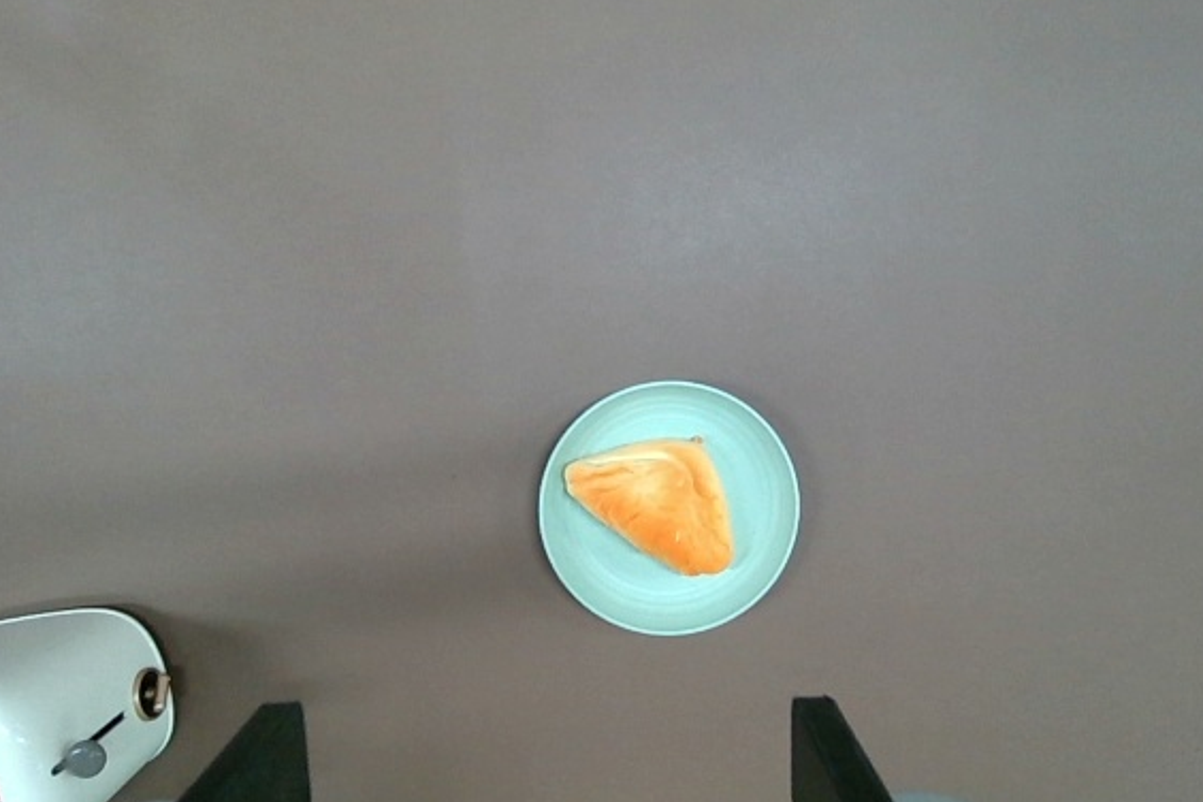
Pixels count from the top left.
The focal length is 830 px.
Query: the round plate located at (611,579), width
Give it in inches.
Result: 7.8
Query: The round plate located at (611,579) — depth, in inches?
Result: 25.5
